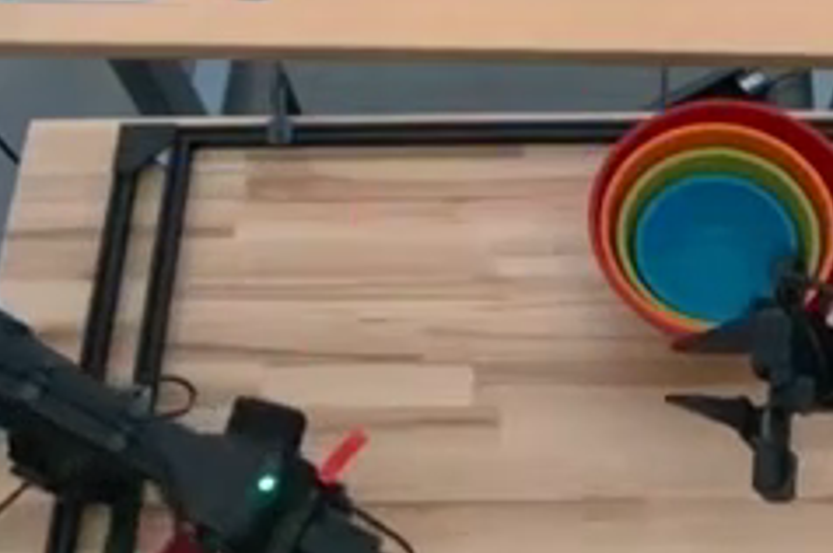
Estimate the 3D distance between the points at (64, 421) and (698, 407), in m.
0.424
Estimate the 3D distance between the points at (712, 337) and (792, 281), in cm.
7.3
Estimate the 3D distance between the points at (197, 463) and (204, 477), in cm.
1.0
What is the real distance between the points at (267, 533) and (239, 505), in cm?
2.8
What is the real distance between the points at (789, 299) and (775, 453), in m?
0.123
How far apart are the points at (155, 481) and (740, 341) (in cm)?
41.9
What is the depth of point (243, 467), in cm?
72.6
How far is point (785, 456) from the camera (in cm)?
76.8
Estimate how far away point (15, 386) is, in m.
0.665
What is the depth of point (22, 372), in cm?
66.8
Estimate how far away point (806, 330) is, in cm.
74.9
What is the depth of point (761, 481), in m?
0.761
